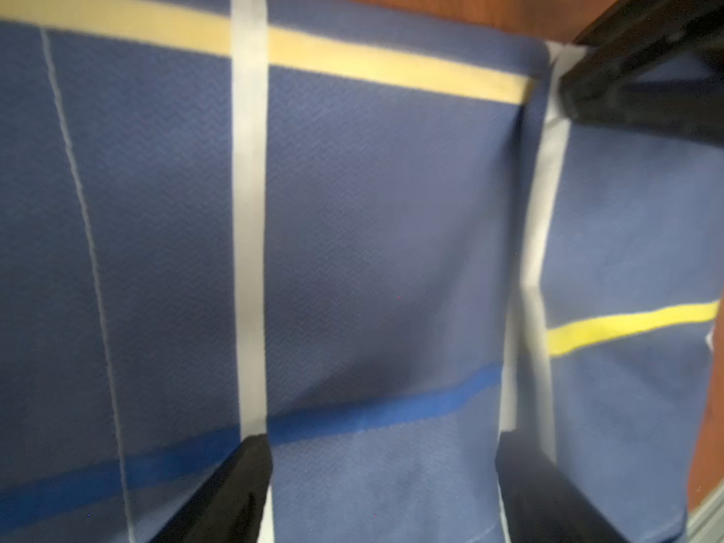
State the distance between the gripper fingertips and the cloth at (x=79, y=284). Give it in inches. Digits only.
3.6
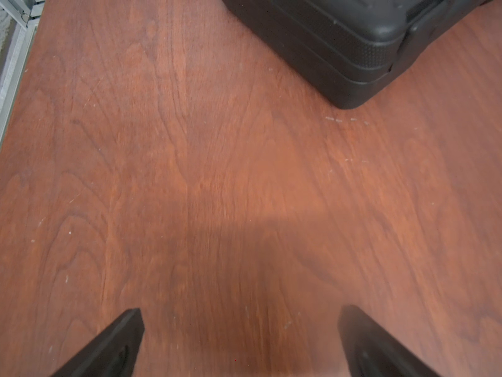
State the distance between the gripper fingertips and the black plastic case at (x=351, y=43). Give it in inches. Digits only.
6.0
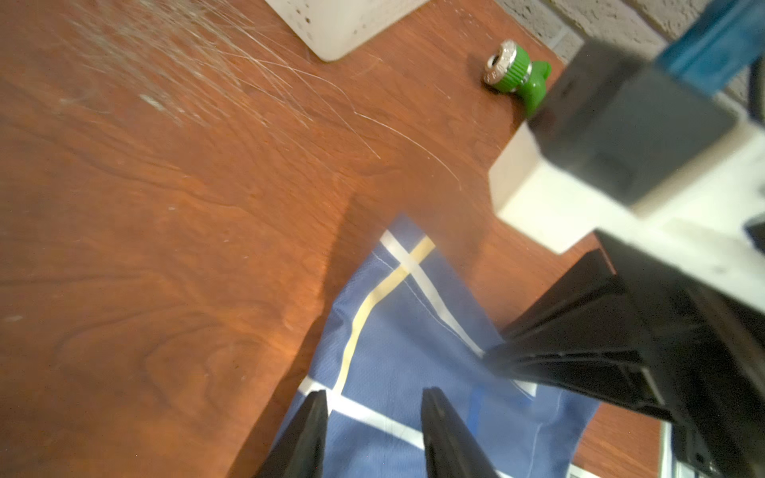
State the distance between the gripper fingertips and the green hose fitting. Give it in inches. Digits only.
11.9
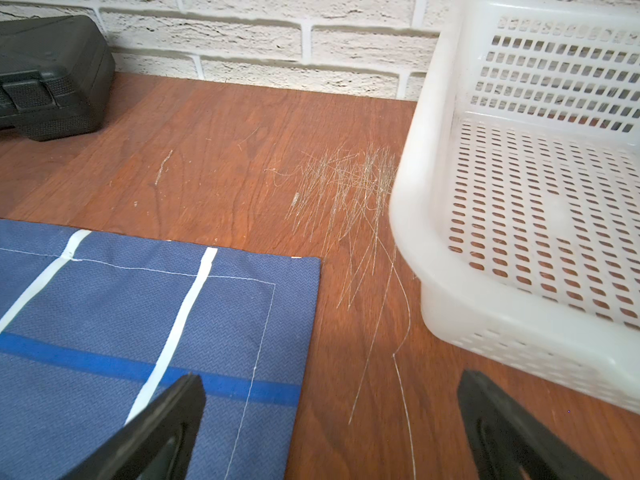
State the distance between the gripper fingertips and the blue fabric at (x=51, y=387). Give it in inches. Digits only.
6.7
